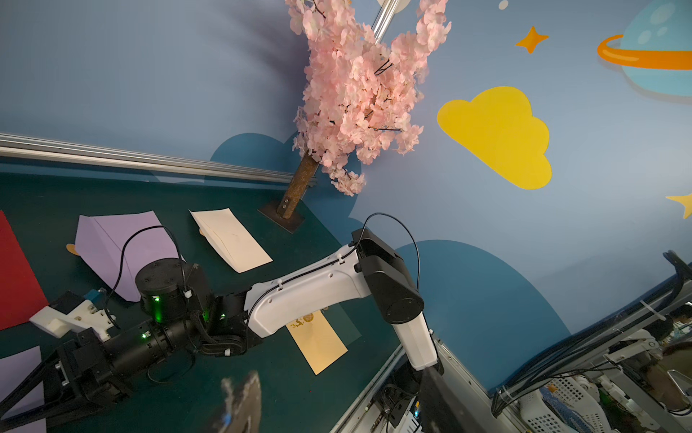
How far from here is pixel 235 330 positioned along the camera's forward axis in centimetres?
31.1

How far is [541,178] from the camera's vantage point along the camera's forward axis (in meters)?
0.637

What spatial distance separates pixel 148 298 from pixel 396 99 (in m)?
0.682

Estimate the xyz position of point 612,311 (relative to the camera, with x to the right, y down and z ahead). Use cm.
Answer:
(67.7, 17.4, 60.1)

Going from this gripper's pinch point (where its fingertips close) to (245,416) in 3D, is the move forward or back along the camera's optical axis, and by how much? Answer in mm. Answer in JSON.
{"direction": "back", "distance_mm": 22}

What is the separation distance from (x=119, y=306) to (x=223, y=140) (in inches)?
18.97

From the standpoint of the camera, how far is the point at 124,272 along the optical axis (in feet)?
1.408

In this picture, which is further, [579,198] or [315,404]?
[579,198]

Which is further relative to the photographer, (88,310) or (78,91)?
(78,91)

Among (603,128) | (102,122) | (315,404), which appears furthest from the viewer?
(603,128)

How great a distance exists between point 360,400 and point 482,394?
0.474 meters

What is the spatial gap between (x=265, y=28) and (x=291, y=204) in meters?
0.439

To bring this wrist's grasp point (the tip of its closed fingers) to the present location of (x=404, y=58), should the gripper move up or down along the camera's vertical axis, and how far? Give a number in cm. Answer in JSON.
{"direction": "up", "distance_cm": 41.6}

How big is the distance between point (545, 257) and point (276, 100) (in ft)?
2.870

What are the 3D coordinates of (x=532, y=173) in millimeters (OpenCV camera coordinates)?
(513, -156, 646)

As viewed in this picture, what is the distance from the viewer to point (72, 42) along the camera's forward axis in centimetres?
41.7

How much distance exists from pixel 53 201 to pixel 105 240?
0.402ft

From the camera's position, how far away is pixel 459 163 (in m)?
0.736

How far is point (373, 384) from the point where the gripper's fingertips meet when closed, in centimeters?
53.5

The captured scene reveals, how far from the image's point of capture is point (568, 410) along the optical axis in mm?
795

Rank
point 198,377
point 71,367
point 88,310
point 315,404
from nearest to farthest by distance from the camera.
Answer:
point 71,367, point 88,310, point 198,377, point 315,404

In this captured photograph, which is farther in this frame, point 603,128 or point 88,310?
point 603,128

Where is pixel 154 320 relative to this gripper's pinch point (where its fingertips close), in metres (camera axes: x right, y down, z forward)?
(-0.213, 0.039, 0.179)

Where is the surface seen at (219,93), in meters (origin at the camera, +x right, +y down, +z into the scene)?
(-0.312, -0.342, 0.621)

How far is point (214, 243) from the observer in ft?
1.884

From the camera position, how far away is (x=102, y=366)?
9.78 inches

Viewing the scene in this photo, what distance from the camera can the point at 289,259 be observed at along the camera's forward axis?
2.285 ft
